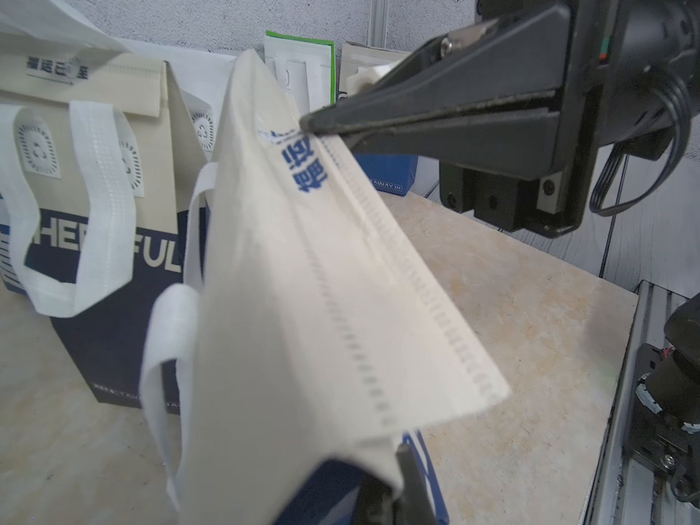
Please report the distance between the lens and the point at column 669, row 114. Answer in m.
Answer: 0.116 metres
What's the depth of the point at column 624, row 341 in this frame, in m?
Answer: 0.411 metres
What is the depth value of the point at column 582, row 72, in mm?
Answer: 89 millimetres
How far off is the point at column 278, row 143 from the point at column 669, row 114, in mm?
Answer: 160 millimetres
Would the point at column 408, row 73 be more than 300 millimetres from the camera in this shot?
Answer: no
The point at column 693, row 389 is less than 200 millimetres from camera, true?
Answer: no
